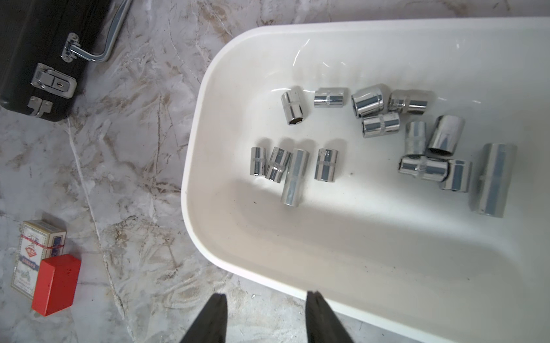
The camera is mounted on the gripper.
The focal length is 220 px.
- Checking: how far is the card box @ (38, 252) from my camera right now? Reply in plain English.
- Maybe 0.276m.
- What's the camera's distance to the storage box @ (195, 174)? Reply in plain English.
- Looks like 0.175m.
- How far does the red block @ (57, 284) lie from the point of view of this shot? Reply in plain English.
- Roughly 0.257m.
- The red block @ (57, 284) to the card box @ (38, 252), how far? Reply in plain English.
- That's roughly 0.057m.
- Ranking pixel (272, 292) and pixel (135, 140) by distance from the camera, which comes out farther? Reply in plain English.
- Farther: pixel (135, 140)
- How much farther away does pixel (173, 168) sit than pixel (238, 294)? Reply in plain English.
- Pixel (173, 168) is farther by 0.037m.
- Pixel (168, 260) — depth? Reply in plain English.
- Pixel (168, 260) sits about 0.243m away.
